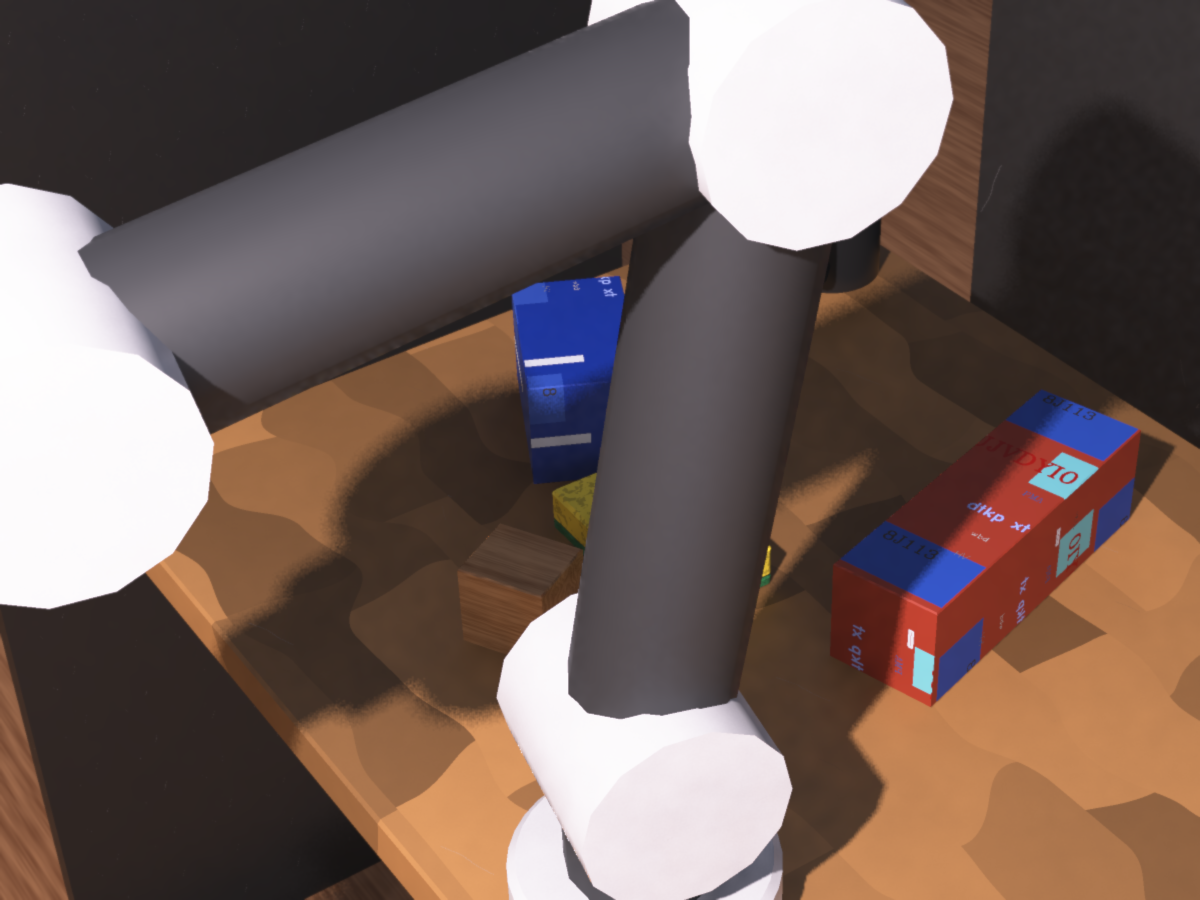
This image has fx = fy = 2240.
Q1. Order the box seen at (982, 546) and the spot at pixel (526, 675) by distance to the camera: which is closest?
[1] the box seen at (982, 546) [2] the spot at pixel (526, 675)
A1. [2]

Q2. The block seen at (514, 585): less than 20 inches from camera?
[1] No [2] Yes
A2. [1]

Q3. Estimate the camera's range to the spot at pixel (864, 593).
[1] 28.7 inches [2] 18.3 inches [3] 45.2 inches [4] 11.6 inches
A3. [3]

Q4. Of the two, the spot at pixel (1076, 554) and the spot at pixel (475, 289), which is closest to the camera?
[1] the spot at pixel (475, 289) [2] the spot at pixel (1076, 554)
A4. [1]

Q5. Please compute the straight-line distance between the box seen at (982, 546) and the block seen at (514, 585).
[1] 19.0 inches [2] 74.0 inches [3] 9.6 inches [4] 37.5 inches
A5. [3]

